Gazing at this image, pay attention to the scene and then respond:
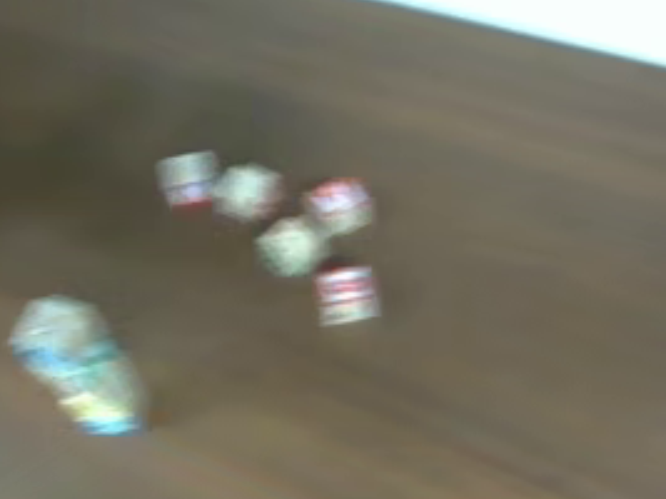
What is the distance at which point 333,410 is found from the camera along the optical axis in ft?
1.915

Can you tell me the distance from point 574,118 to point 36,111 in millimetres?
493

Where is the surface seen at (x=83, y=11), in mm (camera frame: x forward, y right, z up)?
(821, -259, 247)

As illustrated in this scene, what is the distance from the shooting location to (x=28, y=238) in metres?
0.677

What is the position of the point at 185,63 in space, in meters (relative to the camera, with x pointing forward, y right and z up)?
(0.774, -0.143, 0.179)

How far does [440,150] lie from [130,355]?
31.0cm

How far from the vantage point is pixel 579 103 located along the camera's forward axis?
72.1 cm

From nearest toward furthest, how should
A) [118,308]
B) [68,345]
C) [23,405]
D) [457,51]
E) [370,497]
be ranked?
[68,345]
[370,497]
[23,405]
[118,308]
[457,51]

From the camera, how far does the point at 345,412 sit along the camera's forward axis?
0.583m

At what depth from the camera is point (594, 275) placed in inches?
24.85

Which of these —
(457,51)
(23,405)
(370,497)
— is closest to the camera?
(370,497)

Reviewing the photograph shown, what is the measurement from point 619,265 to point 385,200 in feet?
0.621

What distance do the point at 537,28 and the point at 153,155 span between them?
0.375 meters

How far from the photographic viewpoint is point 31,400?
599 mm

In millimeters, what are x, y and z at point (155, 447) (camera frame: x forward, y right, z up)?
(575, -128, -142)

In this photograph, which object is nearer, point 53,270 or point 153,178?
point 53,270

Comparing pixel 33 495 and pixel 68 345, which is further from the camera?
pixel 33 495

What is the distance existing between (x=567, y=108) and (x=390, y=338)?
27.2 centimetres

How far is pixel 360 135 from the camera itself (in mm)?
715

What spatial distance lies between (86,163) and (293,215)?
0.655 feet

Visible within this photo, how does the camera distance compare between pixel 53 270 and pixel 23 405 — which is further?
pixel 53 270

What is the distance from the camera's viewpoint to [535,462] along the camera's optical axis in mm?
558

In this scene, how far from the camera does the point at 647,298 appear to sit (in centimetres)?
61.9
